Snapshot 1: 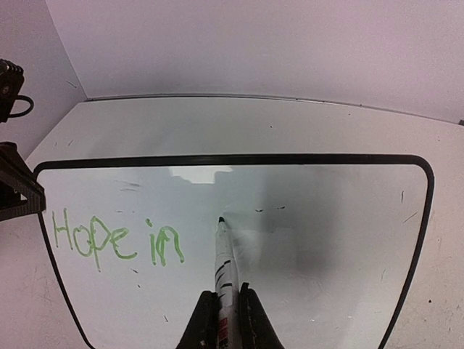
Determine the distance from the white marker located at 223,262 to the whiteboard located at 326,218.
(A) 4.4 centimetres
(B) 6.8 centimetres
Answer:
B
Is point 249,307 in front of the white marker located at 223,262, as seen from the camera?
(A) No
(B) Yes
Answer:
B
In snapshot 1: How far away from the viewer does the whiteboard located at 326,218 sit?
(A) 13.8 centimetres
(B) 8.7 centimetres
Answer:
A
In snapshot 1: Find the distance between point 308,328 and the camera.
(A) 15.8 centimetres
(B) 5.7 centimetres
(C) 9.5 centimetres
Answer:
A
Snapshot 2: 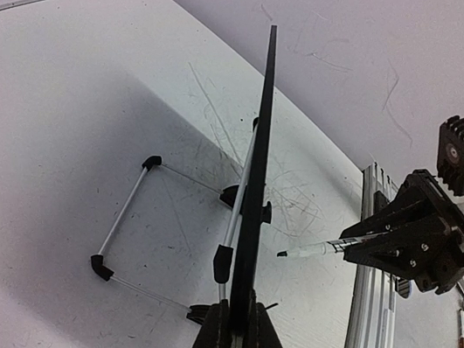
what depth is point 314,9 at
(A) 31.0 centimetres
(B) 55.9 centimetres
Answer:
B
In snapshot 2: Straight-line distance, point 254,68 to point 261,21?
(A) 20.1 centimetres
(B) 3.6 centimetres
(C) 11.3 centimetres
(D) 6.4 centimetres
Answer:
C
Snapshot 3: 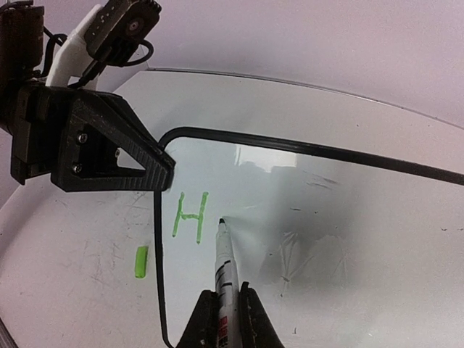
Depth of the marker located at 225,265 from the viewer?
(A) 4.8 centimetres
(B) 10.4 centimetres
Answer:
B
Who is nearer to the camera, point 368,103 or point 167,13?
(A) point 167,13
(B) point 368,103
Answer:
B
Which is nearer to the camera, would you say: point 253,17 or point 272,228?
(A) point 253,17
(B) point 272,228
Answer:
B
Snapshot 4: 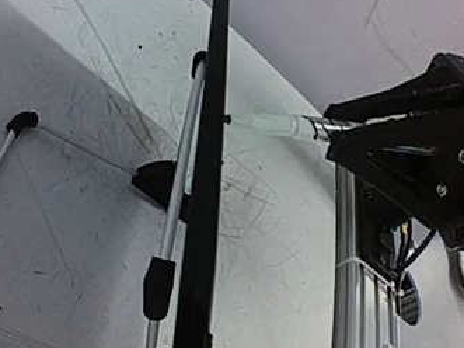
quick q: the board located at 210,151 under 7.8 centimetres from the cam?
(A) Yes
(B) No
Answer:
B
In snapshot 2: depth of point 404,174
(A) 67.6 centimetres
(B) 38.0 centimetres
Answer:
A
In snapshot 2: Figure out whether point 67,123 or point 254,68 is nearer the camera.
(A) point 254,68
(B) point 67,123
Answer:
B
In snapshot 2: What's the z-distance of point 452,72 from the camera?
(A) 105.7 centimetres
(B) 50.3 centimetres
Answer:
B
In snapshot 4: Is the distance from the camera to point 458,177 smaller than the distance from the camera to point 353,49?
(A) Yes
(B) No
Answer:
A
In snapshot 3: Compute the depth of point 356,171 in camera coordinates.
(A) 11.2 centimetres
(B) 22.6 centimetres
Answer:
A
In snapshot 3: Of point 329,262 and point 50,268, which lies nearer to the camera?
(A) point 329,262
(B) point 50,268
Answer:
A
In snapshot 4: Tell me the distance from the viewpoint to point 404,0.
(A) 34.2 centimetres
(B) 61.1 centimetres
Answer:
B
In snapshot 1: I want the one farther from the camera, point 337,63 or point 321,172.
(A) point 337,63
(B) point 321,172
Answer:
A
